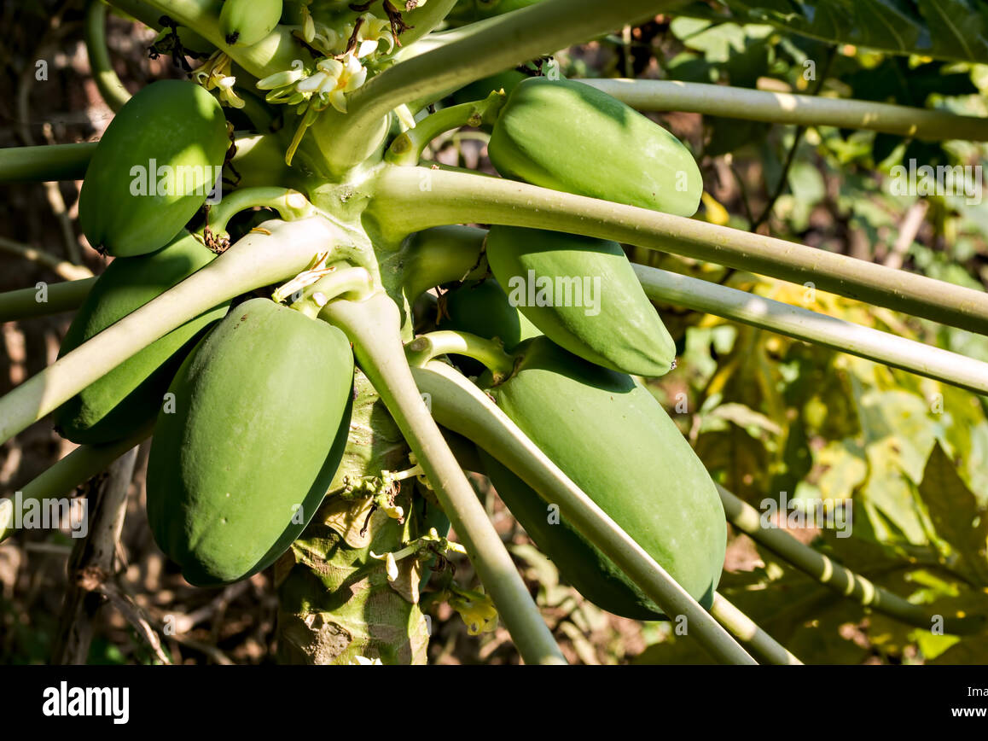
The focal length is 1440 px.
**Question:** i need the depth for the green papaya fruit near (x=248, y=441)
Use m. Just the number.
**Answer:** 0.851

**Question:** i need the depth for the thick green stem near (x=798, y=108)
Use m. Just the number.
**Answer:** 1.201

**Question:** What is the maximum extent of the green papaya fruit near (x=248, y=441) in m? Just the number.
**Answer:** 0.173

